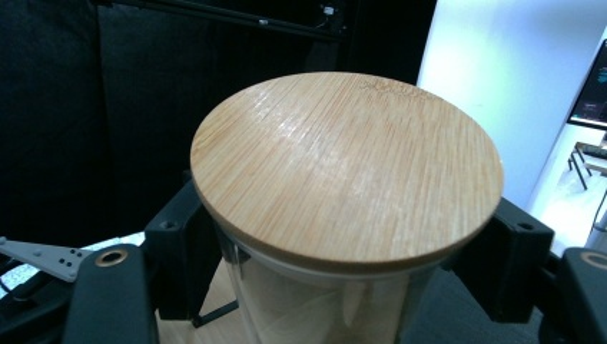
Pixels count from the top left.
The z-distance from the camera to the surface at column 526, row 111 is 143.5 cm.
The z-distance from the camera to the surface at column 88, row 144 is 103.9 cm.
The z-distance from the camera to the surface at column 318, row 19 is 139.1 cm.
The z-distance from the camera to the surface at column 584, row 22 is 126.0 cm.
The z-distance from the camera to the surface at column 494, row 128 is 152.8 cm.
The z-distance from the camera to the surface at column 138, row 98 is 109.3 cm.
